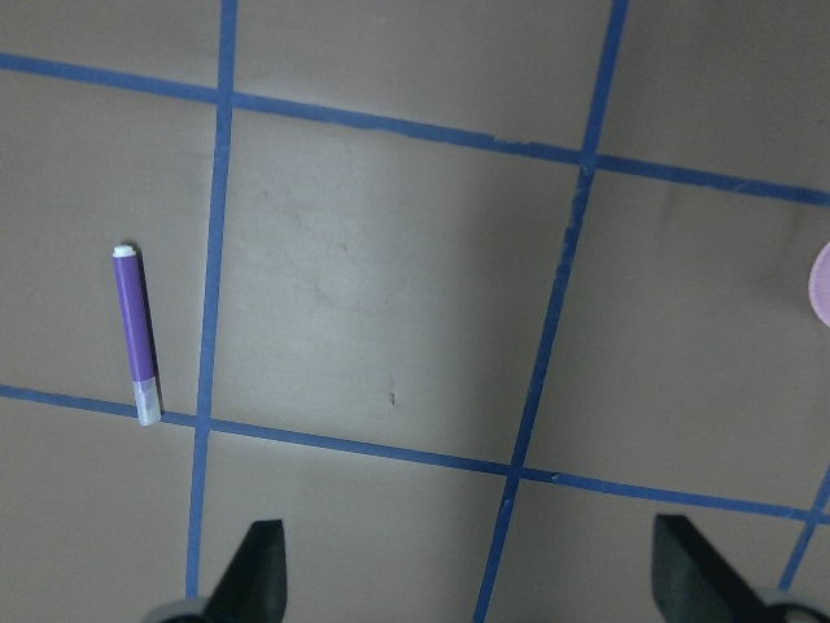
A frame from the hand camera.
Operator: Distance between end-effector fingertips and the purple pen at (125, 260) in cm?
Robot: 33.9
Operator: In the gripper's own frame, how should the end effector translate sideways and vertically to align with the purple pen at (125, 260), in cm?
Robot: left: 21.3; up: 6.5
